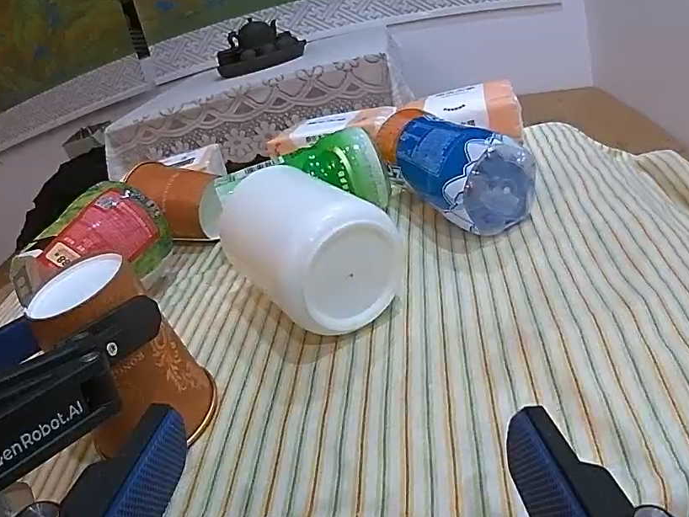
For a vector drawn from the white plastic cup located at (x=321, y=249) to the brown cup located at (x=162, y=371) in image coordinates, does its horizontal component point left or right?
A. right B. left
B
Packing a shelf left to right in the order shown in the photo, does the white plastic cup located at (x=321, y=249) go in before or after the brown cup located at (x=162, y=371)?
A. before B. after
B
Scanning the photo from top to bottom, which of the white plastic cup located at (x=321, y=249) or the brown cup located at (x=162, y=371) would you reach last?
A. the brown cup B. the white plastic cup
A
